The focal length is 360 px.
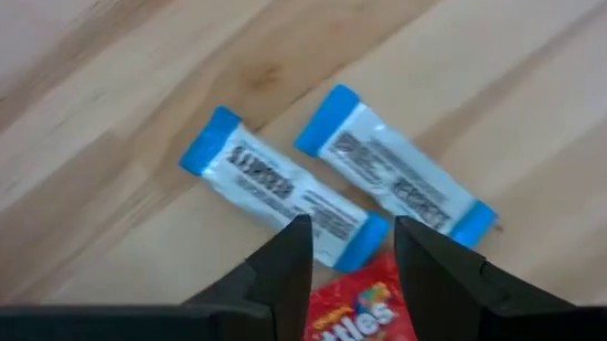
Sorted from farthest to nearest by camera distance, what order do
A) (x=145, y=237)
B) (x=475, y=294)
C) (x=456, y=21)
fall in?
(x=145, y=237) → (x=456, y=21) → (x=475, y=294)

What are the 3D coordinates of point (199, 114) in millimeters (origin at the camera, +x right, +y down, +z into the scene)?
(-48, -26, 166)

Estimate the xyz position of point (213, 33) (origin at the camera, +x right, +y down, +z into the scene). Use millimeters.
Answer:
(-40, -61, 159)

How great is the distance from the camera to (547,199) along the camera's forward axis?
170 millimetres

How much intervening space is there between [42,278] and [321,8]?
7.33 inches

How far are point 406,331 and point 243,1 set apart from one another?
17.4 centimetres

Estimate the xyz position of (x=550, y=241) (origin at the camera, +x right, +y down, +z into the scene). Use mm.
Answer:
(125, 36, 174)

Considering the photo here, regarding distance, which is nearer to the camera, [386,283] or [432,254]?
[432,254]

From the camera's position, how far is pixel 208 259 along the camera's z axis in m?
0.178

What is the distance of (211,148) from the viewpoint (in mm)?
159

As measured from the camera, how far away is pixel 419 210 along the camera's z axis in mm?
162

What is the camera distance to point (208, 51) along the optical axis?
161 mm

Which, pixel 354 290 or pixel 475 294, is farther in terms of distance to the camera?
pixel 354 290

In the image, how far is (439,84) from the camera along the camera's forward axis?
16.2 cm

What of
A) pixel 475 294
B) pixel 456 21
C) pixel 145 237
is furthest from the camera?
pixel 145 237

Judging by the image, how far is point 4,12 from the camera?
0.159 metres

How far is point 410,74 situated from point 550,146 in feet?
0.254

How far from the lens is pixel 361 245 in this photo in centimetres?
16.0

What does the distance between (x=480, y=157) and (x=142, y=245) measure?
169 millimetres

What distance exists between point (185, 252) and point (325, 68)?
0.110 meters

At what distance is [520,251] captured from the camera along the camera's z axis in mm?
175

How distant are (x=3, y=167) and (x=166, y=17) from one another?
10.3 centimetres
